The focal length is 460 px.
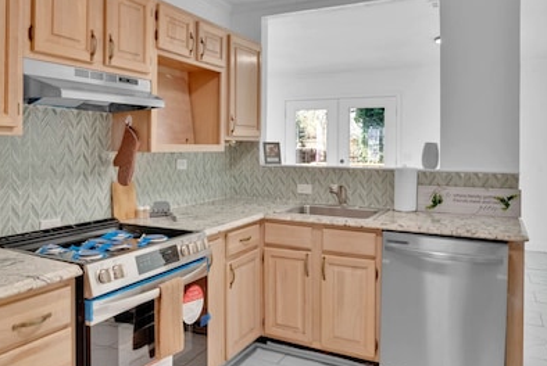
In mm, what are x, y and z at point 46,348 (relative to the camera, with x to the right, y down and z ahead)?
(-814, 590, 1655)

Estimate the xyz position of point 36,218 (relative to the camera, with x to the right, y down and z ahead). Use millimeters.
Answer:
(-1199, 177, 2285)

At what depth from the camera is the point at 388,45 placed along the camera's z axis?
600 centimetres

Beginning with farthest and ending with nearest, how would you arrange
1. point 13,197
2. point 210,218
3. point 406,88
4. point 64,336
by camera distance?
point 406,88 > point 210,218 > point 13,197 > point 64,336

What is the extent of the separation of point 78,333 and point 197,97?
189cm

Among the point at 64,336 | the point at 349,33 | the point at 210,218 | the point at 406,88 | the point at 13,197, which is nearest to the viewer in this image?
the point at 64,336

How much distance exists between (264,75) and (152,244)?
2122 mm

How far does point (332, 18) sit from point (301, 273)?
280 centimetres

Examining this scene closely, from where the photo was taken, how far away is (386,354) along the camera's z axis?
9.30 feet

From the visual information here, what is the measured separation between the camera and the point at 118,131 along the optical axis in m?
2.63

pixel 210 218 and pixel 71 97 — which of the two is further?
pixel 210 218

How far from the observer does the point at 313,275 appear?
9.86ft

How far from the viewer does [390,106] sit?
25.7 ft

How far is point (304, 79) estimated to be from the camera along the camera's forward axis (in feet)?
27.3

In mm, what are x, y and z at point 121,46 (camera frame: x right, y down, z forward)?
(-778, -700, 2274)

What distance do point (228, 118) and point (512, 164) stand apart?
189cm

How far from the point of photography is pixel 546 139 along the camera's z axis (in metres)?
5.97

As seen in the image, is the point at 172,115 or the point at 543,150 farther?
the point at 543,150

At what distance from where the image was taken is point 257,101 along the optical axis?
366 centimetres

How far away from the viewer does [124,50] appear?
7.52 ft

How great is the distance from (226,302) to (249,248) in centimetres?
37

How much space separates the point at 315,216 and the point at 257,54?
4.73 ft
